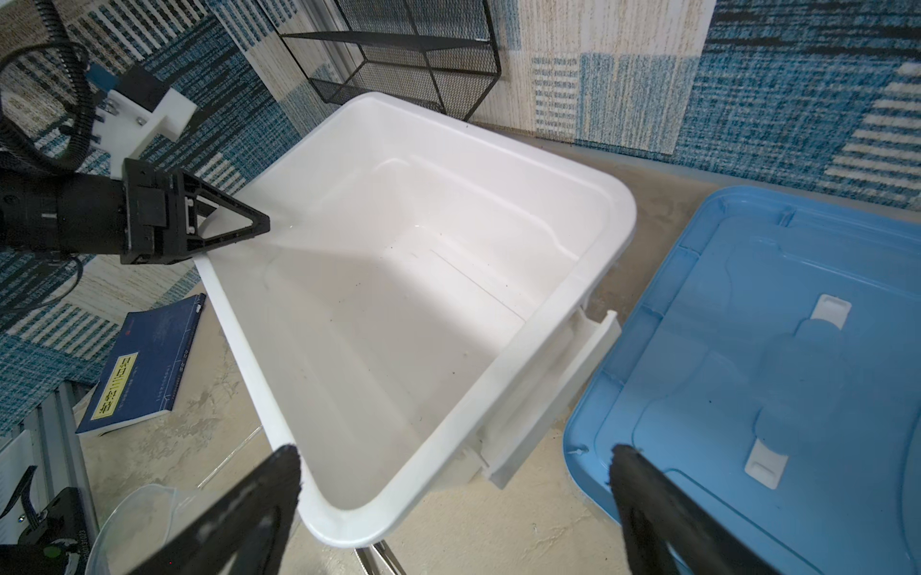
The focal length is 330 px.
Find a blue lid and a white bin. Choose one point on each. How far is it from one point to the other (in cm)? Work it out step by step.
Blue lid: at (765, 350), depth ≈ 26.9 cm
White bin: at (417, 344), depth ≈ 37.3 cm
Gap across the image ≈ 30.2 cm
Depth gap = 37.3 − 26.9 = 10.4 cm
Straight-line distance = √(gap across the image² + depth gap²) = √(30.2² + 10.4²) = 31.9 cm
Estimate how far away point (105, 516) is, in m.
0.388
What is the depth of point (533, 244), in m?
0.289
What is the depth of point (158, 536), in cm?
35.4
